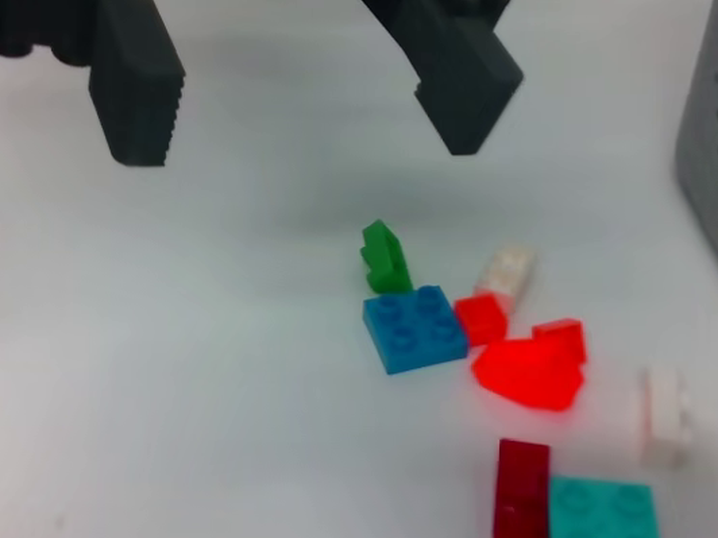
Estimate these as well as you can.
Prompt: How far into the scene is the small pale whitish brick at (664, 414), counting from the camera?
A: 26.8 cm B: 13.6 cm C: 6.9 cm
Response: A

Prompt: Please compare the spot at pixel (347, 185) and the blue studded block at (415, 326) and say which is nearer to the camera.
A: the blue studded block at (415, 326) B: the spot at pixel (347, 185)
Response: A

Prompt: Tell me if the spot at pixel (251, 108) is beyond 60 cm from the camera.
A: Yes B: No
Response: B

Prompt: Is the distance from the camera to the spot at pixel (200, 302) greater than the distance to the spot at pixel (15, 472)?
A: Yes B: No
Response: A

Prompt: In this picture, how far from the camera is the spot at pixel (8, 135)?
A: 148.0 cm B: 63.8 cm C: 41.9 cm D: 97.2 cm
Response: C

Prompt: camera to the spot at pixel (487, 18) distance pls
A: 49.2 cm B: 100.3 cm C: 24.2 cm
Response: C

